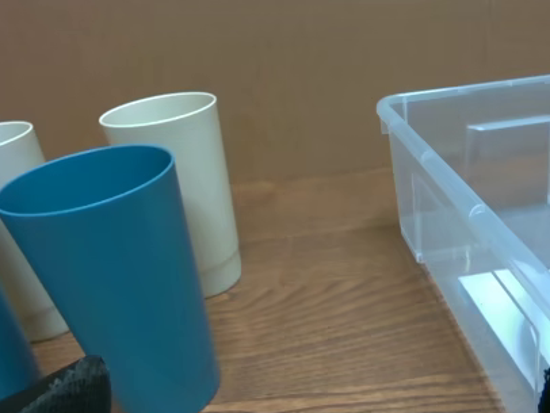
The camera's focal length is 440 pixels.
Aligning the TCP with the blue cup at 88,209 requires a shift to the left.
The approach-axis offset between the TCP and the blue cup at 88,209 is 11 cm.
